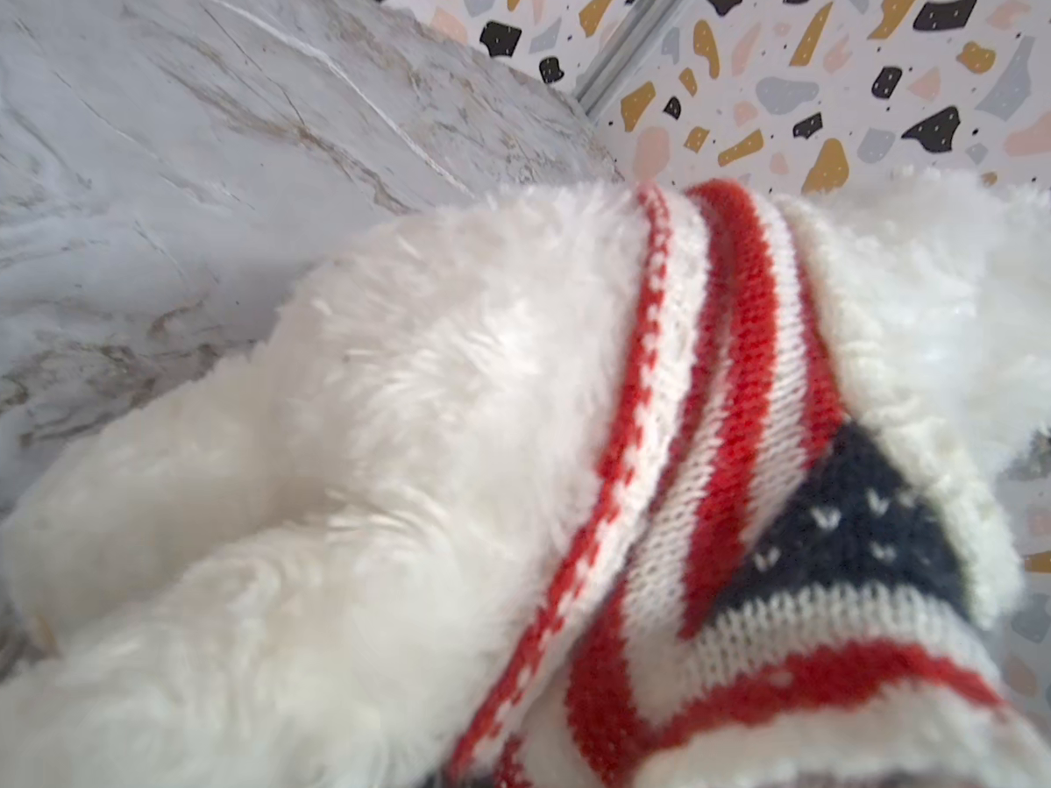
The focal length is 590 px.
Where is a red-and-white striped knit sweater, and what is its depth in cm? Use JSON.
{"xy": [799, 628], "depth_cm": 8.1}
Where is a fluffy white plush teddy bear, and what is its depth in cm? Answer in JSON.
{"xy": [571, 522], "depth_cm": 9.2}
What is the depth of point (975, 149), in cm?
56.1
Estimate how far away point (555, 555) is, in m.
0.092
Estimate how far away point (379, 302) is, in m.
0.103
